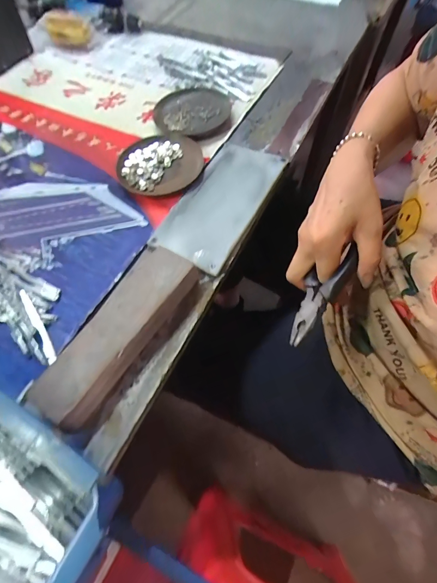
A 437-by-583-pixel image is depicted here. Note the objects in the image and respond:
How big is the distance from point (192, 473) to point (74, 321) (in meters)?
0.734

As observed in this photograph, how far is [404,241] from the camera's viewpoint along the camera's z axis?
29.7 cm

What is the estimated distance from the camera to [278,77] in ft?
1.694

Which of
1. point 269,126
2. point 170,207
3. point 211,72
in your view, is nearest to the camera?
point 170,207

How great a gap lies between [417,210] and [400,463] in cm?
28.5

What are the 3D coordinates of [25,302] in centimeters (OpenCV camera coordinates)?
(-20.3, 1.1, 32.5)

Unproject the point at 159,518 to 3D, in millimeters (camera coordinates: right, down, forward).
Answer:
(-149, 571, 775)

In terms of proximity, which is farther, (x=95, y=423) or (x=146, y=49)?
(x=146, y=49)

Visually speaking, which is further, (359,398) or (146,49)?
(146,49)

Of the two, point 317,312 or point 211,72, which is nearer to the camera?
point 317,312

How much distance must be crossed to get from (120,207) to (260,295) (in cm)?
59.2

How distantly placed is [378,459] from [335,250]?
0.852 ft

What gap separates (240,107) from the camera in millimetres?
472

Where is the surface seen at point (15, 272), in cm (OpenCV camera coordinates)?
(-23.3, -2.2, 35.3)

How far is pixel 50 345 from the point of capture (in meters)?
0.305

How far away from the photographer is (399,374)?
0.327 metres

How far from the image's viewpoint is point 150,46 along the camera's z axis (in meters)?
0.576

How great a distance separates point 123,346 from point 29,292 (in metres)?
0.142

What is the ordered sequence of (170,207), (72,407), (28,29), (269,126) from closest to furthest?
(72,407)
(170,207)
(269,126)
(28,29)

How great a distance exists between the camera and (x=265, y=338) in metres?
0.437

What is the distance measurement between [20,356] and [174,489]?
709 millimetres

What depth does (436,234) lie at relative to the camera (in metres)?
0.266

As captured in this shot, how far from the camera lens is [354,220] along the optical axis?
28.3 centimetres
